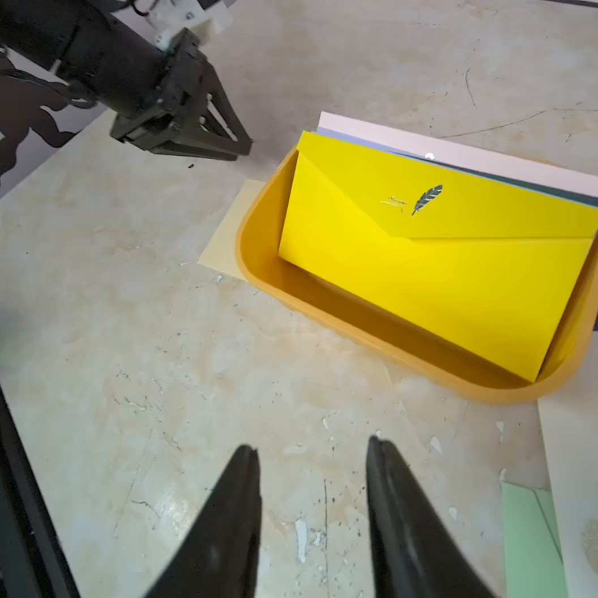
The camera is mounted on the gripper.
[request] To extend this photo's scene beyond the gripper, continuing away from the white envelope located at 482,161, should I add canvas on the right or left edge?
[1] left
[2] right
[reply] 1
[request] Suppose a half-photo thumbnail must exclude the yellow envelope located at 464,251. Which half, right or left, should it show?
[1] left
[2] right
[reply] 1
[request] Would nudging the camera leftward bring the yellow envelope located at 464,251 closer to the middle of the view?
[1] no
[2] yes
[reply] 1
